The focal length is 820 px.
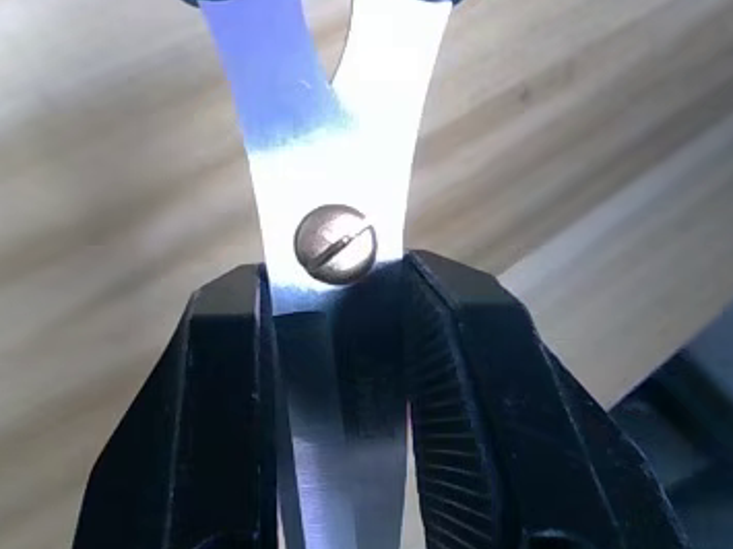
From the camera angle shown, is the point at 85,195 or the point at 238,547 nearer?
the point at 238,547

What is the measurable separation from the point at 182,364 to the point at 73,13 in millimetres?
246

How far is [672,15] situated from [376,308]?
310 millimetres

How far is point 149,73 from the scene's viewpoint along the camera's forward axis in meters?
0.28

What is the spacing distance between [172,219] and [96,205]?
2.5 centimetres

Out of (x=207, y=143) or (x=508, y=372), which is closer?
(x=508, y=372)

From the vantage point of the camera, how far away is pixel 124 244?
246 millimetres

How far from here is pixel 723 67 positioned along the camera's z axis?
0.35 m

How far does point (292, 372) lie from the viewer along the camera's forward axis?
0.10m

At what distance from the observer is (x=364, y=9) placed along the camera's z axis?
93mm

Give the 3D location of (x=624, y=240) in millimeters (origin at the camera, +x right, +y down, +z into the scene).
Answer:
(88, -12, 297)

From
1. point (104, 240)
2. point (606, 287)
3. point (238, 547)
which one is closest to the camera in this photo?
point (238, 547)

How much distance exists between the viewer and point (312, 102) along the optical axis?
0.10m

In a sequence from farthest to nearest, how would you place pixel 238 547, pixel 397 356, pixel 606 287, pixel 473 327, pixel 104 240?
pixel 606 287 → pixel 104 240 → pixel 397 356 → pixel 473 327 → pixel 238 547

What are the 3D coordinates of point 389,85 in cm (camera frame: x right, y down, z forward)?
(0.2, -2.2, 9.6)

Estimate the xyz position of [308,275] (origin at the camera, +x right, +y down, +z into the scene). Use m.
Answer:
(-0.007, 0.000, 0.100)

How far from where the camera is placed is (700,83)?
13.59 inches

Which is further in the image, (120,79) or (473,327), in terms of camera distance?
(120,79)

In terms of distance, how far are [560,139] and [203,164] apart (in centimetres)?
13.3

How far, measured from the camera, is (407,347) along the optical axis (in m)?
0.10

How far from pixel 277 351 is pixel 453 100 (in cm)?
22.3

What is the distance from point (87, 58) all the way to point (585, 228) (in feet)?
0.60

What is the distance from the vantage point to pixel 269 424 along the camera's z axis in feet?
0.24
